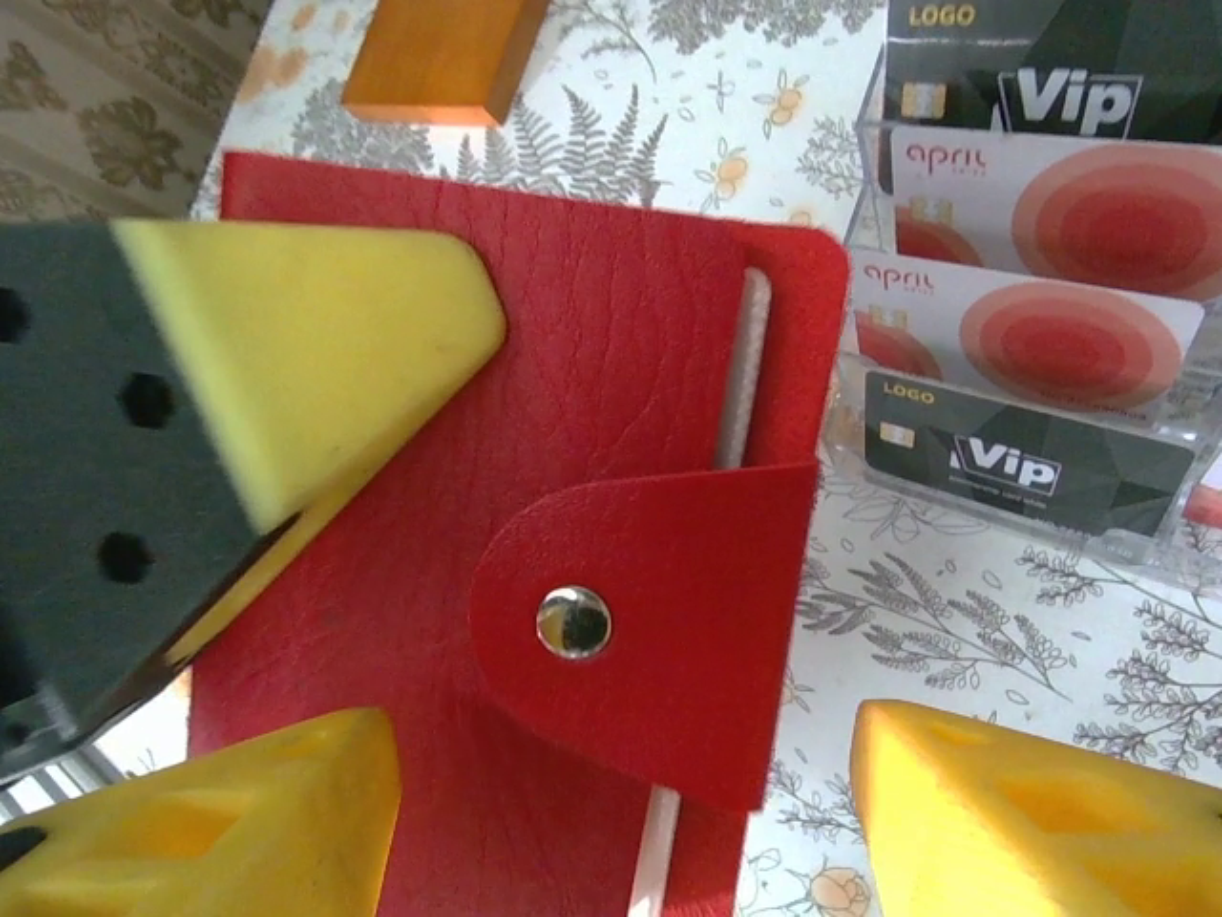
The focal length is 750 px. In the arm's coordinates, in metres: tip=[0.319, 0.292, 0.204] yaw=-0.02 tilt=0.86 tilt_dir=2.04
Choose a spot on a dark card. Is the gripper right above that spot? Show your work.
Dark card: pixel (1079, 476)
Where the gripper would land: (651, 738)
Error right in the image: about 0.065 m
Error up in the image: about 0.061 m
Image right, in the arm's axes = (cos(yaw), sin(yaw)) = (cos(-0.02), sin(-0.02)) = (1.000, -0.020)
Image up, in the arm's axes = (-sin(yaw), cos(yaw)) = (0.020, 1.000)
Move = error right * image right + error up * image up = 0.065 * (1.000, -0.020) + 0.061 * (0.020, 1.000) = (0.066, 0.060) m
Goal = tip + move = (0.319, 0.292) + (0.066, 0.060) = (0.385, 0.352) m
Length of the move = sqrt(0.066^2 + 0.060^2) = 0.089 m
Lined up (within 0.02 m)? 0.089 >= 0.02, so no
